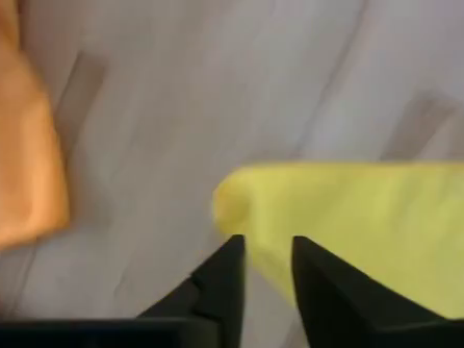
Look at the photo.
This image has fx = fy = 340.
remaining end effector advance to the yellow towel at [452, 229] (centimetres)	11.8
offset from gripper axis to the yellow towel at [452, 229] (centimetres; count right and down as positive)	(14.1, 5.1)
